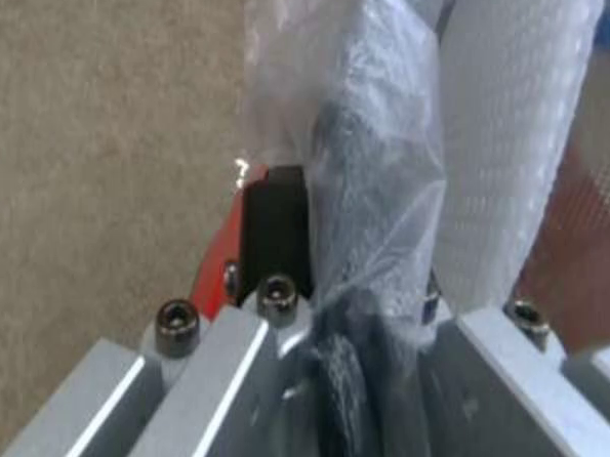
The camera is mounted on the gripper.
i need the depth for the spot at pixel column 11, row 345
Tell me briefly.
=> The camera is 0.375 m from the spot at pixel column 11, row 345.
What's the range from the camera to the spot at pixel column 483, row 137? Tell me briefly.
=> Estimated at 0.136 m.
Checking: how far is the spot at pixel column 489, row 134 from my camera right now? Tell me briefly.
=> About 0.134 m.
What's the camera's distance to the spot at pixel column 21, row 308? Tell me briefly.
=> 0.384 m.
